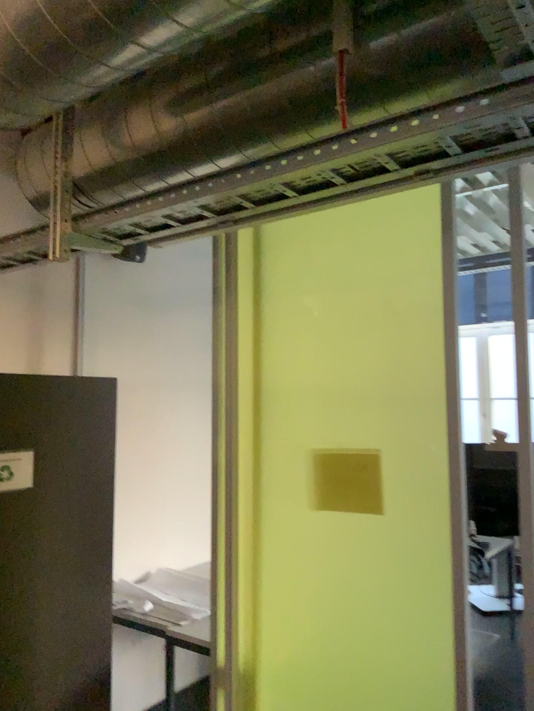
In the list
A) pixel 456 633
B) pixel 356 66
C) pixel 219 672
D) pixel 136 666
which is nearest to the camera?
pixel 356 66

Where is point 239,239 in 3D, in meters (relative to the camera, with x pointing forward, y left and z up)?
(2.49, 0.11, 0.46)

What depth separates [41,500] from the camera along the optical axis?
2.32 metres

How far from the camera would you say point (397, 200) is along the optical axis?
6.89 feet

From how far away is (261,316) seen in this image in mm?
2424

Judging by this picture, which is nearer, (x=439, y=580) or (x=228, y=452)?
(x=439, y=580)

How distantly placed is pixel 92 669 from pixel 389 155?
233 cm

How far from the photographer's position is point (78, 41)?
1.29 meters

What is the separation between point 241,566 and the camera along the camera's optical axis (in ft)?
7.82

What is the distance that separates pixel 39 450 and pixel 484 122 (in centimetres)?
195

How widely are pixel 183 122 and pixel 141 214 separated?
311 millimetres

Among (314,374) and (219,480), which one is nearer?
(314,374)

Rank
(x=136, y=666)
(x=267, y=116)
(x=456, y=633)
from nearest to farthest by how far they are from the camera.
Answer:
(x=267, y=116) < (x=456, y=633) < (x=136, y=666)

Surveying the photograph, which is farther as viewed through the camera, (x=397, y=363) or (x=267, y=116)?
(x=397, y=363)

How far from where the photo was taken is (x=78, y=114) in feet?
6.48

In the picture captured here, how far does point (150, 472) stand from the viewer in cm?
363

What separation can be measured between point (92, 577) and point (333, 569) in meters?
1.06

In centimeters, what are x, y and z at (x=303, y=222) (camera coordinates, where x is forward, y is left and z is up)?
(232, -15, 49)

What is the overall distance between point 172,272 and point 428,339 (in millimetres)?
2123

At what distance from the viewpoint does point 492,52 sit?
102cm

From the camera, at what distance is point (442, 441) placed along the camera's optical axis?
1.92 meters

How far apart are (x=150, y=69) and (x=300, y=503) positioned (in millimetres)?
1609

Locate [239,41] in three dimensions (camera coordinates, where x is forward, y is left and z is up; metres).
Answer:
(1.68, 0.08, 0.87)
